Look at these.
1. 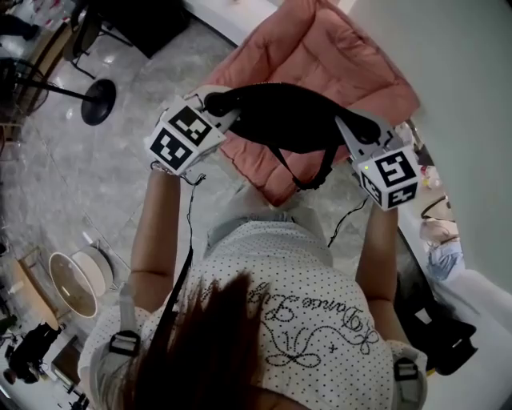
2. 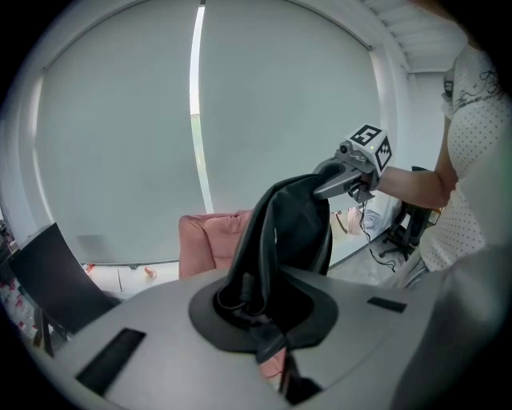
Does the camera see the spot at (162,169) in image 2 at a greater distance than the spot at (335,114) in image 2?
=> no
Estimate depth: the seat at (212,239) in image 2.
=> 59.6 centimetres
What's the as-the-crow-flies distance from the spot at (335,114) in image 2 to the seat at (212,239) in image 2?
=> 119.2 centimetres
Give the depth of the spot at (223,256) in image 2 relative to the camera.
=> 61.4 centimetres
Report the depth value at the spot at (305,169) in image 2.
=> 78.7 centimetres
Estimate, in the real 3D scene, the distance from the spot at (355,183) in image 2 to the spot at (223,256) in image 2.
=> 64.9 centimetres
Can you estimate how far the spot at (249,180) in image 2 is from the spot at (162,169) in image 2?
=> 49.3 centimetres
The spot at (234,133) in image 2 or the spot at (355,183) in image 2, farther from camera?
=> the spot at (234,133) in image 2
